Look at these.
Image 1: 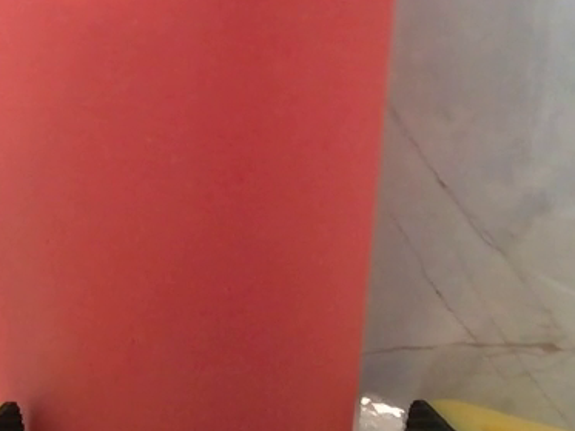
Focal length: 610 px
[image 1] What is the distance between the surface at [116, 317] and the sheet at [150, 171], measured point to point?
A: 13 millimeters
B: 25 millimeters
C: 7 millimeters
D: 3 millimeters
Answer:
B: 25 millimeters
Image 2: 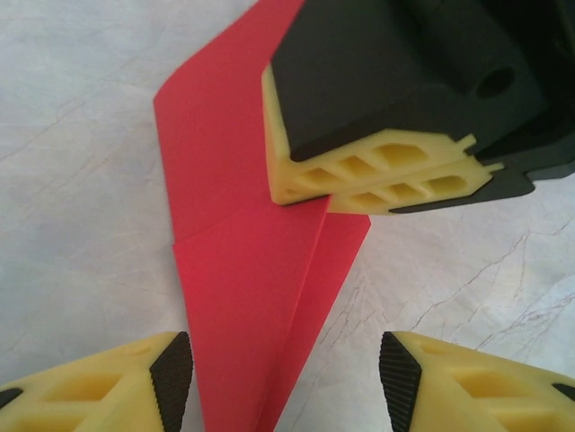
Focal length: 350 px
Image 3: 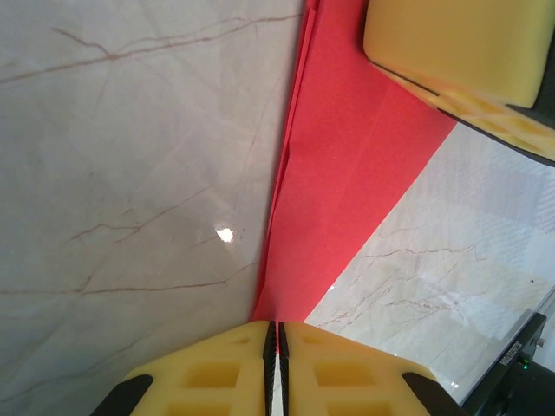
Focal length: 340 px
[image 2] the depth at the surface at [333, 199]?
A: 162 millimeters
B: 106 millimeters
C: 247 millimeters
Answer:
B: 106 millimeters
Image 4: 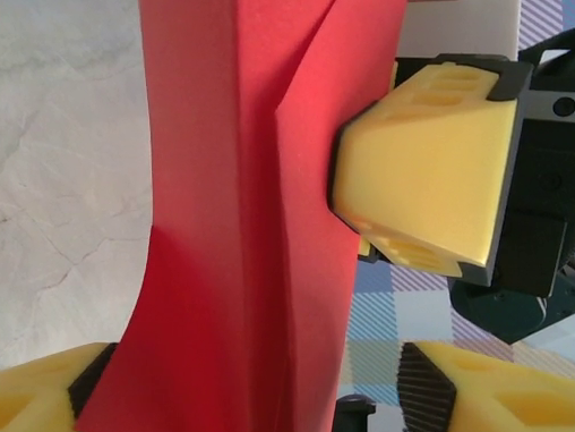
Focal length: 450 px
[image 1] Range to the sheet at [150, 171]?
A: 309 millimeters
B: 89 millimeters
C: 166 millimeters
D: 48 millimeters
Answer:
B: 89 millimeters
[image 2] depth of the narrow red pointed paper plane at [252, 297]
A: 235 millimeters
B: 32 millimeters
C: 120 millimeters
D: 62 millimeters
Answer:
C: 120 millimeters
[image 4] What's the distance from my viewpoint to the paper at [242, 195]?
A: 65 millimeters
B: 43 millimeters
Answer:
A: 65 millimeters
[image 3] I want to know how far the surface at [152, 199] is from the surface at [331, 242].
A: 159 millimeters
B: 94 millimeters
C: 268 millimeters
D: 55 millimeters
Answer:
D: 55 millimeters
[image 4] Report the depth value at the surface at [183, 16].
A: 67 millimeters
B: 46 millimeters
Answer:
A: 67 millimeters
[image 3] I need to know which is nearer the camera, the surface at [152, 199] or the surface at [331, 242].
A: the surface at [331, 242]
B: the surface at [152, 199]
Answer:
B: the surface at [152, 199]
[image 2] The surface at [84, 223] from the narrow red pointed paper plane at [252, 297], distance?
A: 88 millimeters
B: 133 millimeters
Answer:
A: 88 millimeters
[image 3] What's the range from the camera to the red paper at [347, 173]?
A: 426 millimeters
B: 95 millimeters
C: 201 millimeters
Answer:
B: 95 millimeters
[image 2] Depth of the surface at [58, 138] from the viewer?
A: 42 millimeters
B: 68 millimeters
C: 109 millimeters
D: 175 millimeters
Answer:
D: 175 millimeters
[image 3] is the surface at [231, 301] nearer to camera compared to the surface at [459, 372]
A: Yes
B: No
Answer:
A: Yes
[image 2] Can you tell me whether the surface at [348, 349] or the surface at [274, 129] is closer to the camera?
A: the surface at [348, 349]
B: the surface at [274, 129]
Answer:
B: the surface at [274, 129]
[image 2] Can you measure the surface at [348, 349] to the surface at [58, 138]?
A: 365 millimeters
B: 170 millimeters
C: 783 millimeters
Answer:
B: 170 millimeters
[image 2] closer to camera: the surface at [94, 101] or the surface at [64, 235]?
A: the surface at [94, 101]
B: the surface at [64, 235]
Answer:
B: the surface at [64, 235]
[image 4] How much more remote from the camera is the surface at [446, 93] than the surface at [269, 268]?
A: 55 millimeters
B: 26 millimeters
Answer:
B: 26 millimeters
